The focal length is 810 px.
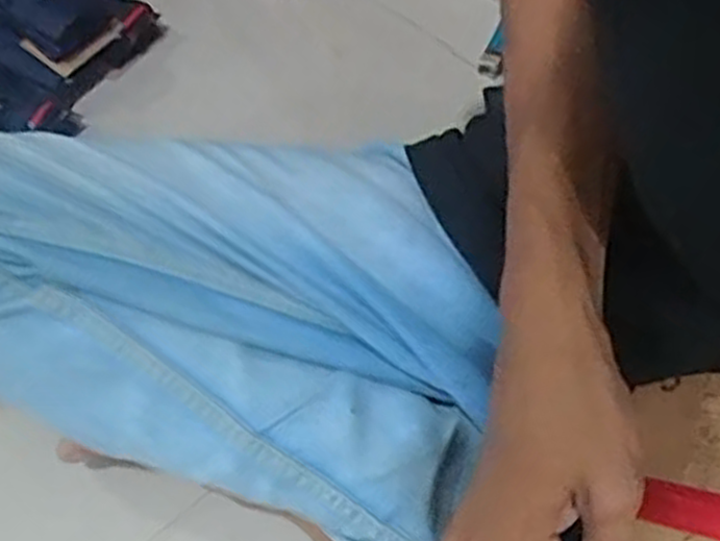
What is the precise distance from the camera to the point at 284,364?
1.303 ft

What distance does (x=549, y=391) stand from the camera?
1.008ft

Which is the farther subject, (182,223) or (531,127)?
(182,223)

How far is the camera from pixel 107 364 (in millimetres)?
393

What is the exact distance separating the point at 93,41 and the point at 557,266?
51.6cm

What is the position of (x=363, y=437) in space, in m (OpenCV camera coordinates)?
(0.001, 0.081, 0.384)

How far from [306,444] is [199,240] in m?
0.119

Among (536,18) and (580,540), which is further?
(536,18)

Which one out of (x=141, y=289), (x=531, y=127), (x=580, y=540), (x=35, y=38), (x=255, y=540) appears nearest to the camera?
(x=580, y=540)

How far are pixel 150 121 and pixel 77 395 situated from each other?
1.082ft

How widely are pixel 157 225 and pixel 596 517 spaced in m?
0.255

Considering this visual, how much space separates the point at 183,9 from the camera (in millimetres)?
769

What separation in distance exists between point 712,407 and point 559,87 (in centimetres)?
14.8

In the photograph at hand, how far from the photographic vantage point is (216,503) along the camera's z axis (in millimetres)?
473

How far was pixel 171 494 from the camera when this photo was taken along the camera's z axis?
0.479 meters

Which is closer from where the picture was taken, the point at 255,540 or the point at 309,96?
the point at 255,540

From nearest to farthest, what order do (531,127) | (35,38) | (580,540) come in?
1. (580,540)
2. (531,127)
3. (35,38)

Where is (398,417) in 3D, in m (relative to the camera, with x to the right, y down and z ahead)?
(0.019, 0.073, 0.391)

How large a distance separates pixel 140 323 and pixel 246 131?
1.125 feet

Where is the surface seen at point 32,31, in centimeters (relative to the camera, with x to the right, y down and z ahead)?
(-26.0, -18.4, 68.0)

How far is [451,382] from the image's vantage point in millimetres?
379

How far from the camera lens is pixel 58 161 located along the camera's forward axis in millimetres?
432

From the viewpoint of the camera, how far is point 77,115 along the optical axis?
682 mm
